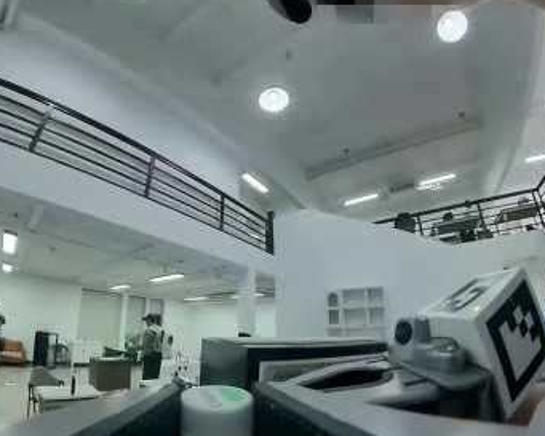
[request] in the picture how much farther away the spot at pixel (x=226, y=154) is than the spot at pixel (x=350, y=272)
(A) 0.5 m
(B) 1.0 m
[reply] B
[request] in the picture how much farther away the spot at pixel (x=261, y=142) is than the spot at pixel (x=312, y=280)
(A) 0.7 m
(B) 3.1 m
(C) 1.5 m
(D) 6.6 m
[reply] C
[request] in the picture how much farther away the spot at pixel (x=421, y=190) is than the spot at pixel (x=269, y=115)
(A) 1.5 m
(B) 4.0 m
(C) 2.5 m
[reply] C
